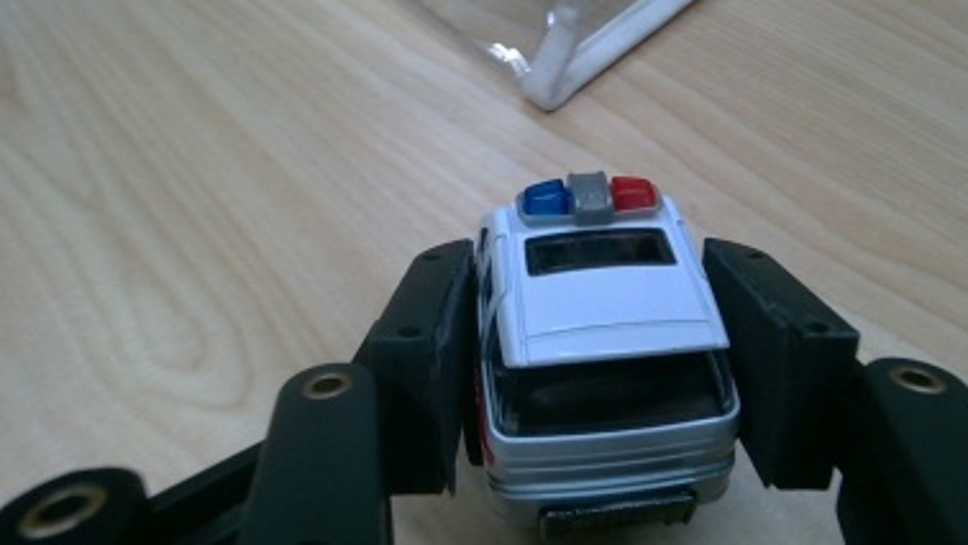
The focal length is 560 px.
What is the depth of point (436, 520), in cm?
10.0
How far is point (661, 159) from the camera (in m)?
0.150
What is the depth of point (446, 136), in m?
0.151
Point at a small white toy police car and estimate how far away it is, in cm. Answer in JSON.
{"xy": [608, 402], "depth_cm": 7.4}
